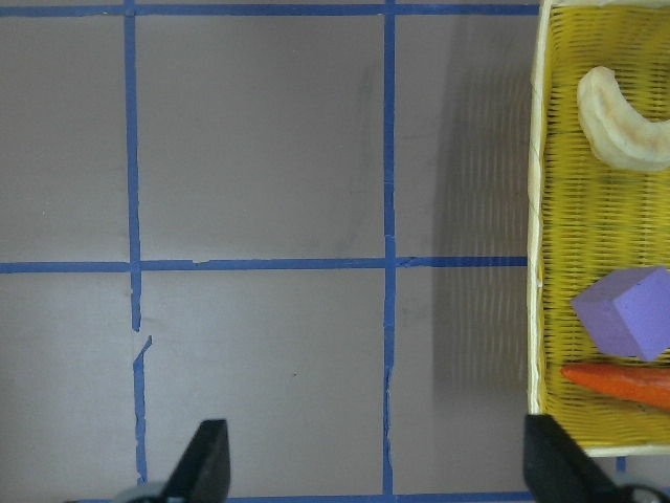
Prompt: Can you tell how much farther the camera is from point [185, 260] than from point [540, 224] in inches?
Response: 2.5

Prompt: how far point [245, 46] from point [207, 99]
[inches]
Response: 2.4

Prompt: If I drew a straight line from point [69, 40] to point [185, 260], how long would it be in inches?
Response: 9.0

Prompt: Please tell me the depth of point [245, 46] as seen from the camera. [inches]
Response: 17.8

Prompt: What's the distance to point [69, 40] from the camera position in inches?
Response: 17.6

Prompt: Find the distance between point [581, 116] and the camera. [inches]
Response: 17.0

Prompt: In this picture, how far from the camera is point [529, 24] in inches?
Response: 17.9

